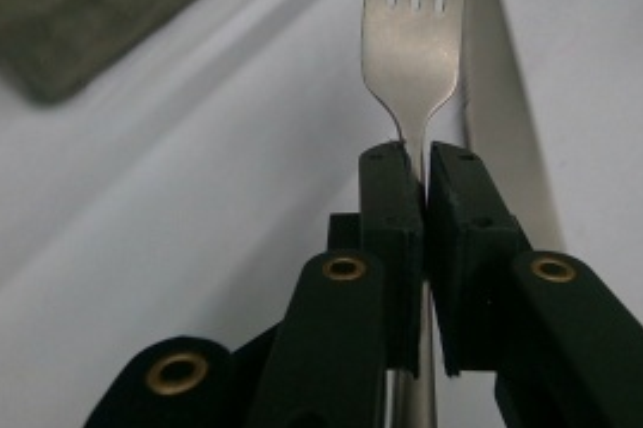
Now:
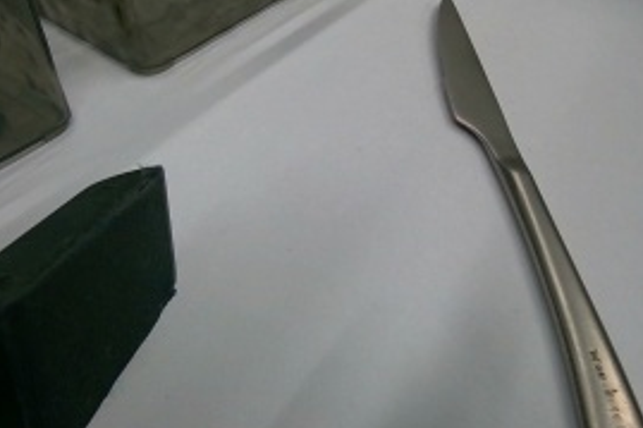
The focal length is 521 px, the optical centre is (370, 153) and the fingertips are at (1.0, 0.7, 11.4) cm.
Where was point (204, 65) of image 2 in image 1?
[131, 85]
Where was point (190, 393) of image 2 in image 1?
out of view
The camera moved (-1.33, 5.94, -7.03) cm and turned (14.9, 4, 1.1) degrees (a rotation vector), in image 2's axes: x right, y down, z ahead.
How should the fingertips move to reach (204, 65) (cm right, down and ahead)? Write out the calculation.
Match in image 1: (131, 85)
Lens distortion: small
Corrected for the turn = (131, 85) rotated by (-14.9, -4, -1.1) degrees = (85, 226)
Disparity in y = 226 − 65 = 161 px
Pixels from centre = 226 − 153 = 73 px
Depth = (focal length × move down − pixels from centre × move ahead) ÷ disparity = (521 × 5.94 − 73 × (-7.03)) ÷ 161 = (3094.74 − (-513.19)) ÷ 161 = 3607.93 ÷ 161 = 22.4 cm
Right of the camera = (x − centre x) × depth ÷ focal length = (204 − 370) × 22.4 ÷ 521 = -7.1 cm
Down from the camera = (y − centre y) × depth ÷ focal length = (65 − 153) × 22.4 ÷ 521 = -3.8 cm
Offset = (right, down, depth) − fingertips = (-7.1, -3.8, 22.4) − (1.0, 0.7, 11.4) = (-8.1, -4.5, 11.0) cm
Between the fingers? no
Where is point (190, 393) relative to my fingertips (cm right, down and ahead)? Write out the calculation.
Match in image 1: out of view, so can't triangulate
Depth ≈ 13.2 cm
Right of the camera = (x − centre x) × depth ÷ focal length = (190 − 370) × 13.2 ÷ 521 = -4.6 cm
Down from the camera = (y − centre y) × depth ÷ focal length = (393 − 153) × 13.2 ÷ 521 = 6.1 cm
Offset = (right, down, depth) − fingertips = (-4.6, 6.1, 13.2) − (1.0, 0.7, 11.4) = (-5.6, 5.4, 1.8) cm
Between the fingers? no
